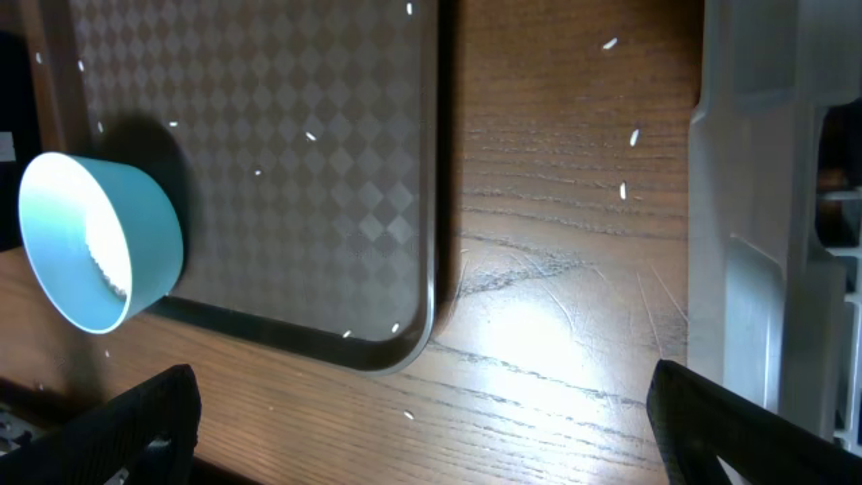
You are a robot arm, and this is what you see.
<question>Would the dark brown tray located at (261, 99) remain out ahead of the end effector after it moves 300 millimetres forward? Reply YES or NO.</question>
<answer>NO.</answer>
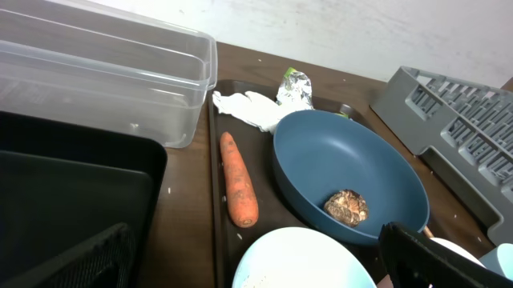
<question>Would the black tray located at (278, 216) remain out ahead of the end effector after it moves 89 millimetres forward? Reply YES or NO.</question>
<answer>YES.</answer>
